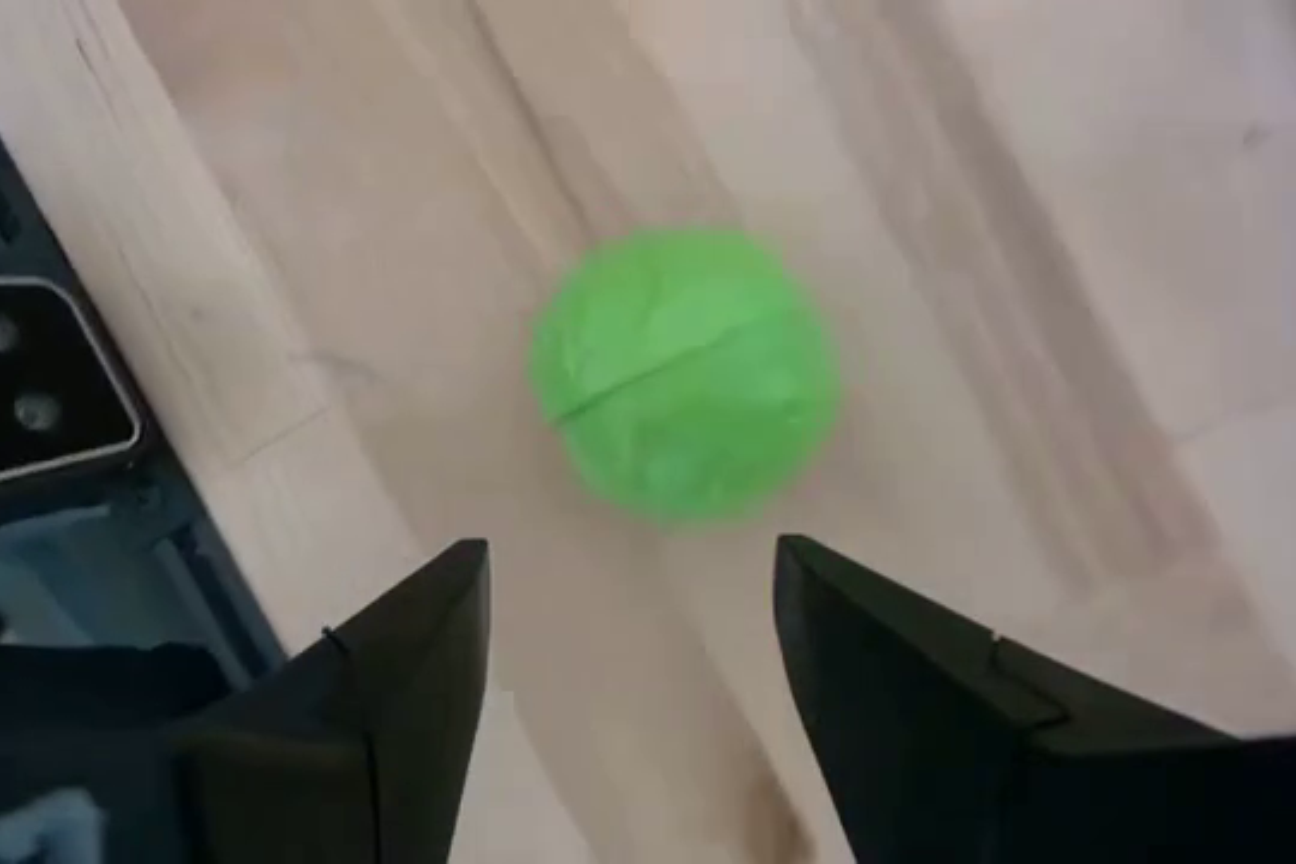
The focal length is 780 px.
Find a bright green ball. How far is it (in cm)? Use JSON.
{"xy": [682, 356], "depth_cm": 11.5}
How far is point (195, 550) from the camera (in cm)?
18.7
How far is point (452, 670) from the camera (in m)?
0.082
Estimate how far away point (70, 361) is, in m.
0.166
